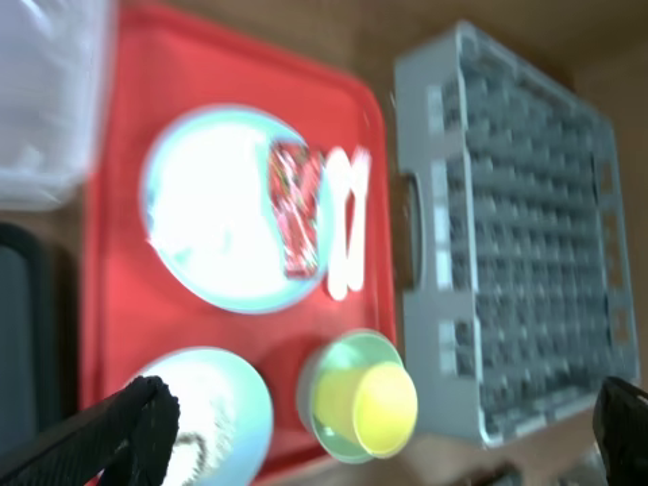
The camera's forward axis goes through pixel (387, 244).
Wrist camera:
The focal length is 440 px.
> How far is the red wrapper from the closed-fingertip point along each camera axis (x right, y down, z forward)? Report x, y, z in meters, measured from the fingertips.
[-0.087, -0.114, 0.336]
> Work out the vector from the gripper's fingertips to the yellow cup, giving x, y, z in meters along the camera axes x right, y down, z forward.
[-0.002, 0.112, 0.331]
